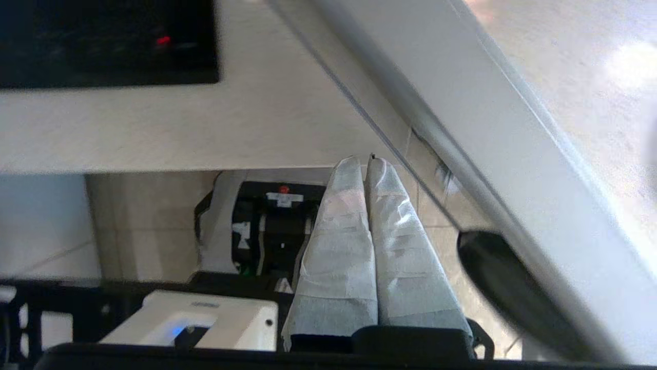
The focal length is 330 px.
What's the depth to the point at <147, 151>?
~0.397 m
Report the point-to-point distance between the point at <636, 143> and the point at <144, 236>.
~1.346 m
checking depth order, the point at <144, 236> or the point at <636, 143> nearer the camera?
the point at <636, 143>
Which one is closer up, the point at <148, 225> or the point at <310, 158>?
the point at <310, 158>
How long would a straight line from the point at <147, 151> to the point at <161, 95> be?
~0.071 m
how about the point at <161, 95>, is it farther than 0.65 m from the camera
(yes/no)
no
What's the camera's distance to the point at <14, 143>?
~0.407 m
